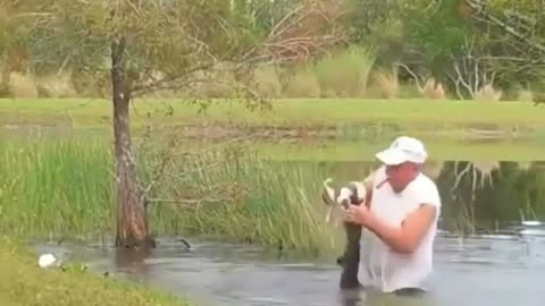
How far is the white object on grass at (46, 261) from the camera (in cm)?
1359.4
